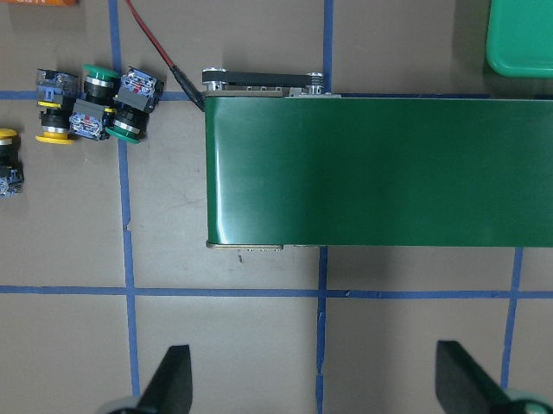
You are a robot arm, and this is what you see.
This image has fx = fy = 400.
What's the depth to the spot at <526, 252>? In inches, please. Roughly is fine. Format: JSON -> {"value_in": 19}
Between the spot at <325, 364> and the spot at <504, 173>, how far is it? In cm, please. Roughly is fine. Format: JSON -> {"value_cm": 31}
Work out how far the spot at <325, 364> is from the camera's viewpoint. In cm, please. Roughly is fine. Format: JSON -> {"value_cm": 52}
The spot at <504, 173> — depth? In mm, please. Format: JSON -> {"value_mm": 404}
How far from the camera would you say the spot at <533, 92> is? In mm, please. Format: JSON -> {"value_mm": 457}
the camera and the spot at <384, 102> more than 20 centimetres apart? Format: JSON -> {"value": true}
